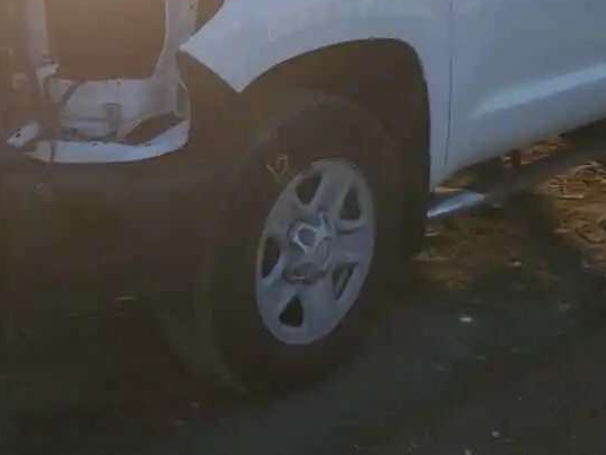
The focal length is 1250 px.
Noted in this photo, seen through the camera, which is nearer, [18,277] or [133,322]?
[18,277]

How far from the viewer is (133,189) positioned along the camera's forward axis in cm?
323

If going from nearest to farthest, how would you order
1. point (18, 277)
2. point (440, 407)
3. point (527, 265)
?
point (18, 277) → point (440, 407) → point (527, 265)

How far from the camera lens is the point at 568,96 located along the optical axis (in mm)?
4801

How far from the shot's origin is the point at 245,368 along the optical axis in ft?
12.1

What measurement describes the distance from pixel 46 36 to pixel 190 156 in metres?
0.50

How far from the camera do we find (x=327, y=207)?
3.84 metres

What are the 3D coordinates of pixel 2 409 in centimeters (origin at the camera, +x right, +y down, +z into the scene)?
(-91, 55, 384)

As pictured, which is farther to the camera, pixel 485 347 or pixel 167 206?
pixel 485 347

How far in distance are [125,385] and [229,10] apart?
1.34m

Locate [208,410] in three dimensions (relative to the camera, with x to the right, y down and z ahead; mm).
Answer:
(-290, 554, 3880)

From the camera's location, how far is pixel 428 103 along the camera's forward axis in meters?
4.08

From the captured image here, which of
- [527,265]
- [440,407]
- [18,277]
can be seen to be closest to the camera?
[18,277]

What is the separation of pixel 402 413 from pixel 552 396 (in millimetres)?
503

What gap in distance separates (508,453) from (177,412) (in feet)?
3.24

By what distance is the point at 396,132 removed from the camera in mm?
4089

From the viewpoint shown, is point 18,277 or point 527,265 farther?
point 527,265

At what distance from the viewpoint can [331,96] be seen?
12.2ft

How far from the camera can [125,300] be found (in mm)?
3449

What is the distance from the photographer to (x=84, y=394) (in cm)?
395

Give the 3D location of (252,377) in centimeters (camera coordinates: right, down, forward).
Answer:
(-15, 44, 375)

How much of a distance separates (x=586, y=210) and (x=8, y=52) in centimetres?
335

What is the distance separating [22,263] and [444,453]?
4.38ft
